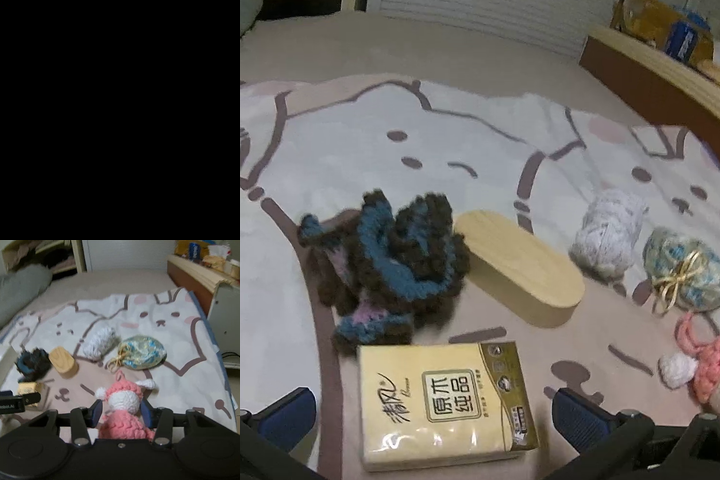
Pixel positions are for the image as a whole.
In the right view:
Q: Who's closer to the camera, the oval wooden box @ (519, 267) or the blue-gold pouch @ (687, 269)?
A) the oval wooden box
B) the blue-gold pouch
A: A
Q: Tell me how far into the scene the yellow tissue pack @ (442, 404) sits, measured from the camera.
A) 5.0 cm
B) 19.8 cm
C) 12.5 cm
D) 7.9 cm
A: C
Q: I'd like to know how much farther the white yarn ball @ (608, 233) is than the point at (669, 438) from where the camera is.
A) 66.8 cm
B) 32.2 cm
C) 15.5 cm
D) 138.6 cm
A: C
Q: Estimate the true distance between the oval wooden box @ (519, 267) and the yellow tissue pack @ (442, 404).
A) 9.9 cm
B) 6.6 cm
C) 4.3 cm
D) 2.9 cm
A: A
